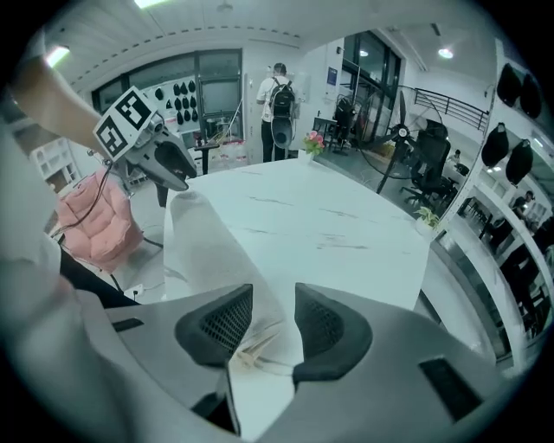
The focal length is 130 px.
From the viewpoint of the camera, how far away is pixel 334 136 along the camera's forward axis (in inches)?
116.16

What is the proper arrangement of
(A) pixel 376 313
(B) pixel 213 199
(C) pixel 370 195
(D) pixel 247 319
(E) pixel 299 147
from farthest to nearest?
(E) pixel 299 147, (C) pixel 370 195, (B) pixel 213 199, (D) pixel 247 319, (A) pixel 376 313

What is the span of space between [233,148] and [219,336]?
109.34 inches

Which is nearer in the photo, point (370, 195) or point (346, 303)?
point (346, 303)

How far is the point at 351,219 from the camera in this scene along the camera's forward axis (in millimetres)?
327

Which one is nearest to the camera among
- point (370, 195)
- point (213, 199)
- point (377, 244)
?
point (377, 244)

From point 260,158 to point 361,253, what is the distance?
2.724 meters

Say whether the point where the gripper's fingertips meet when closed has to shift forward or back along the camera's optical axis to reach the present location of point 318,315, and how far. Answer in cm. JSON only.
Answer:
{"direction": "back", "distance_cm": 3.0}

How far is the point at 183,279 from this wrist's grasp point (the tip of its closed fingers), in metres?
0.178

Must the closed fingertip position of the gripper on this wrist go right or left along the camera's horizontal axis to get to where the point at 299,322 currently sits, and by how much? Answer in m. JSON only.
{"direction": "right", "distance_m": 0.028}

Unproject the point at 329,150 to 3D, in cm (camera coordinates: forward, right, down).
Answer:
(294.4, 134.4, -172.8)

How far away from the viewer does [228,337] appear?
0.230 feet

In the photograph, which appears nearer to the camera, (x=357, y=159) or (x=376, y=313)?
(x=376, y=313)

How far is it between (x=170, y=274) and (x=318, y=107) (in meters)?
3.616

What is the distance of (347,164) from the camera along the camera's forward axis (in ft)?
7.573

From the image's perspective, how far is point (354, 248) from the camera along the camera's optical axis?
255 mm

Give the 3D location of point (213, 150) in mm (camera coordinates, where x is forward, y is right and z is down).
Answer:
(2219, -1208, -1343)

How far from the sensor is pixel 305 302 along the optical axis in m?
0.092

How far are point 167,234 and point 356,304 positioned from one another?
1.149 feet

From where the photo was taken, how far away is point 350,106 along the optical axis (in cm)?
244.9

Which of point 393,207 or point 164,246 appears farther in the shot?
point 393,207

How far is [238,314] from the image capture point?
83mm

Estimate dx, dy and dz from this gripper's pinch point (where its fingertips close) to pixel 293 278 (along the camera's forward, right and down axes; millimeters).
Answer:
(98, 37, 44)

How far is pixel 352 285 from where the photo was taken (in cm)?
19.4

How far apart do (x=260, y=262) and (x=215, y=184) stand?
33.6cm

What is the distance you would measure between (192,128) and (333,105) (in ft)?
10.794

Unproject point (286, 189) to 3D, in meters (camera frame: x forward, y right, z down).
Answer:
(0.418, 0.036, -0.096)
